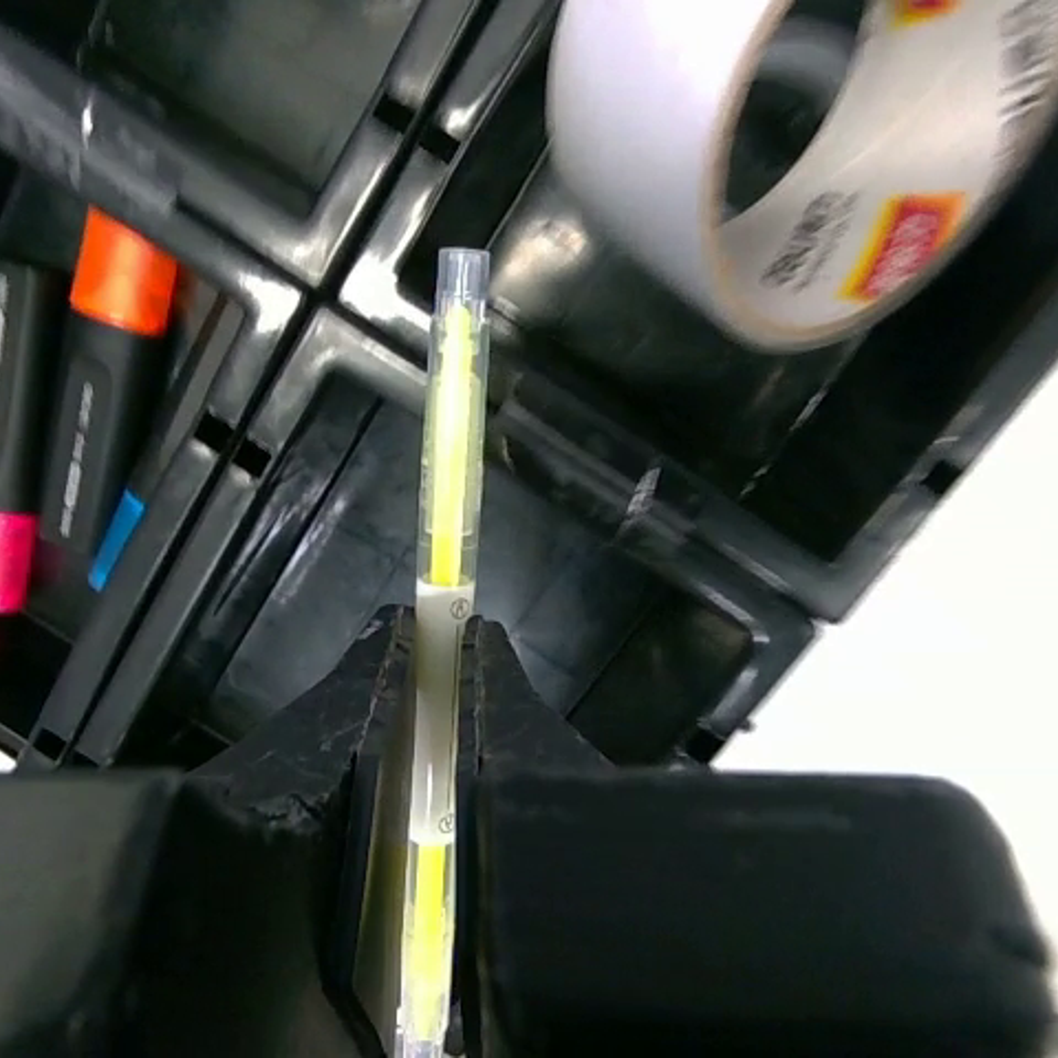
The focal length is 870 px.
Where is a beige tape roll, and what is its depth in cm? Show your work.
Position in the image: (953, 89)
Edges: (560, 176), (1015, 176)
Apparent size = 1015 − 560 = 455 px
Physical size ≈ 9.0 cm
Depth = focal length × physical size ÷ apparent size = 870 × 9.0 ÷ 455 = 17.2 cm
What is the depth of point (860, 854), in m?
0.032
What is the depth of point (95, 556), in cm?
26.0
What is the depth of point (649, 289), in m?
0.230
